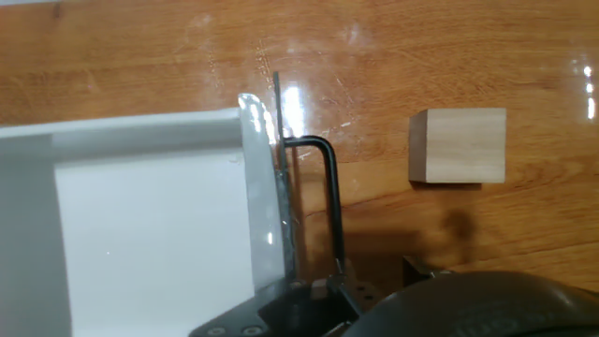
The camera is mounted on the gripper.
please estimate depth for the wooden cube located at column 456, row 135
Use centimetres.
32.8 cm
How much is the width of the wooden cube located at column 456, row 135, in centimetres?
7.5 cm
